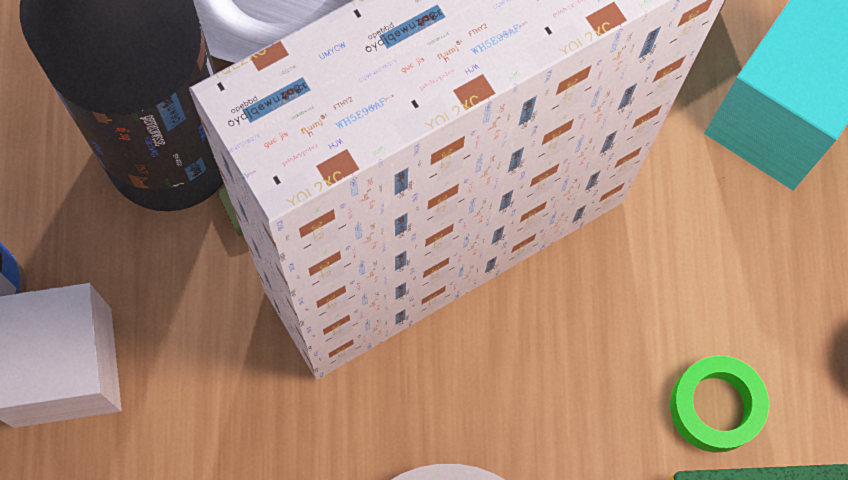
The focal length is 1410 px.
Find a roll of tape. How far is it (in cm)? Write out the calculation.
Location: (746, 389)
Opposite edges: (684, 438), (753, 370)
Apparent size = √((753 - 684)² + (438 - 370)²) = 97 px
Real size ≈ 5.2 cm
Distance from the camera = focal length × real size / apparent size = 1410 × 5.2 / 97 = 75.6 cm
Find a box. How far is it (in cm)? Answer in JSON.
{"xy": [434, 147], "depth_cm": 51.7}
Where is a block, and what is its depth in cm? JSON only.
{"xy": [56, 356], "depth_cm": 71.6}
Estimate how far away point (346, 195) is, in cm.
51.0
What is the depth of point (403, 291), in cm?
69.7
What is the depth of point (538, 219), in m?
0.721
